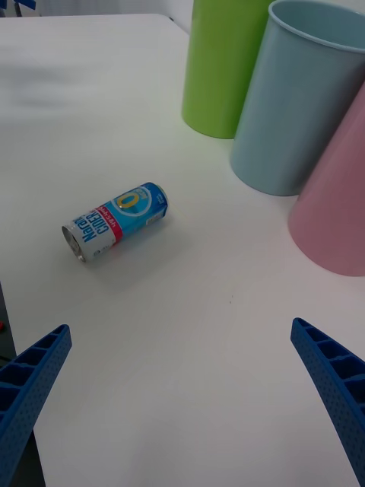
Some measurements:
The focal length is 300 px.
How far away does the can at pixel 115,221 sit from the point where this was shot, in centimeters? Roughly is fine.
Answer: 36 centimeters
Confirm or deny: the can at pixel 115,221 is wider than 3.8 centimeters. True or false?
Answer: true
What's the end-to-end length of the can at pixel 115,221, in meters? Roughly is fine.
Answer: 0.14 meters
